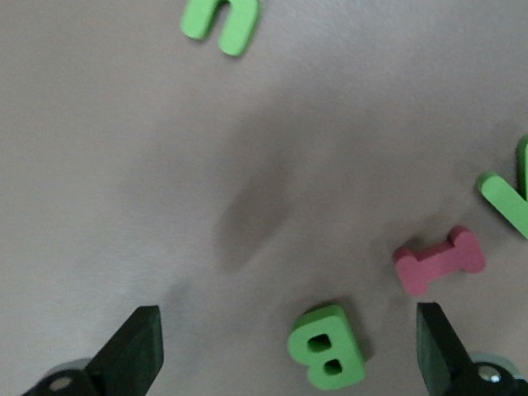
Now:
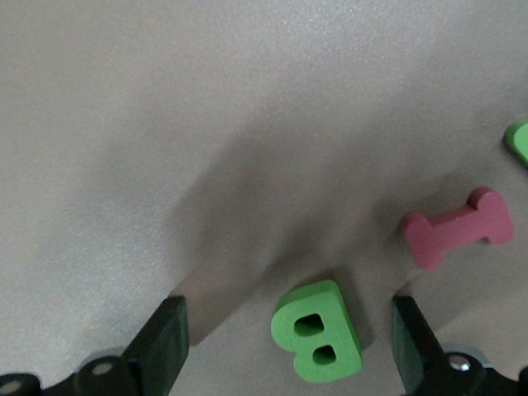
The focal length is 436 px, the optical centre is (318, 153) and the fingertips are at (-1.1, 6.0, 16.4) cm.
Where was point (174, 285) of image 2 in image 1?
[200, 299]
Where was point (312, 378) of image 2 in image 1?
[323, 386]
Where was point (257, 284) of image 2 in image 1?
[276, 308]
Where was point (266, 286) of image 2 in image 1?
[283, 310]
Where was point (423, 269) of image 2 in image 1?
[412, 295]
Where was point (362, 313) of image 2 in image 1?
[363, 333]
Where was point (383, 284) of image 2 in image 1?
[380, 308]
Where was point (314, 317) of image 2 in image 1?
[323, 336]
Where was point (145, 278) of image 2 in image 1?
[172, 288]
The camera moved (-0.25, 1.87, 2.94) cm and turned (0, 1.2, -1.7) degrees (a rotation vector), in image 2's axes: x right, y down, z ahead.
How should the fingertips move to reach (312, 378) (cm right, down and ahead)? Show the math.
Same point in image 1: (323, 386)
Lens distortion: small
With the camera's turn undone = (323, 386) rotated by (0, -1.2, 1.7) degrees = (307, 386)
Shift in y = 386 - 378 = 8 px, too small to triangulate
Depth ≈ 14.5 cm
Right of the camera = (x - centre x) * depth / focal length = (312 - 318) * 14.5 / 436 = -0.2 cm
Down from the camera = (y - centre y) * depth / focal length = (378 - 153) * 14.5 / 436 = 7.5 cm
Offset = (right, down, depth) - fingertips = (-0.2, 7.5, 14.5) - (-1.1, 6.0, 16.4) = (0.9, 1.5, -1.9) cm
Would closing now pinch that exact spot? maybe
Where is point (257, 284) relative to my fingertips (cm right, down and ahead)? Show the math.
Same point in image 1: (276, 308)
Lens distortion: small
With the camera's turn undone = (276, 308) rotated by (0, -1.2, 1.7) degrees = (262, 307)
Shift in y = 307 - 284 = 23 px
Pixels from centre = 307 - 153 = 154 px
Depth = (focal length * move down - pixels from centre * move ahead) / shift = (436 * 1.87 - 154 * 2.94) / 23 = (815.32 - 452.76) / 23 = 362.56 / 23 = 15.8 cm
Right of the camera = (x - centre x) * depth / focal length = (257 - 318) * 15.8 / 436 = -2.2 cm
Down from the camera = (y - centre y) * depth / focal length = (284 - 153) * 15.8 / 436 = 4.7 cm
Offset = (right, down, depth) - fingertips = (-2.2, 4.7, 15.8) - (-1.1, 6.0, 16.4) = (-1.1, -1.3, -0.6) cm
Would closing now pinch that exact spot? maybe
